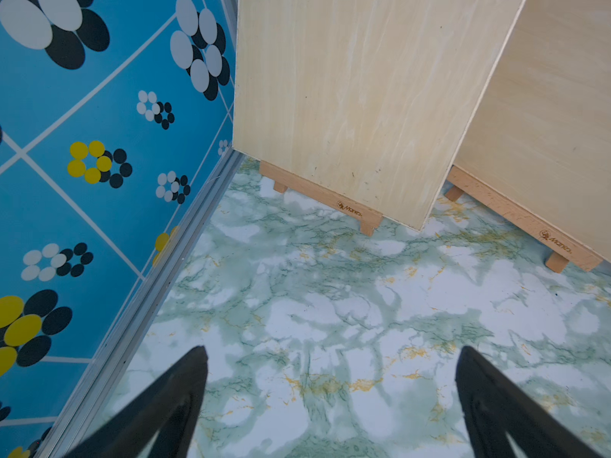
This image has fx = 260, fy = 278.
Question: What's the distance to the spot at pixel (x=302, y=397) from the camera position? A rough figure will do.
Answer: Approximately 28 centimeters

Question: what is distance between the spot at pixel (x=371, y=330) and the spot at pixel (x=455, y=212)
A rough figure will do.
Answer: Approximately 22 centimeters

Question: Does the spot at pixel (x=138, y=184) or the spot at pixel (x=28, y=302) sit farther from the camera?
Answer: The spot at pixel (x=138, y=184)

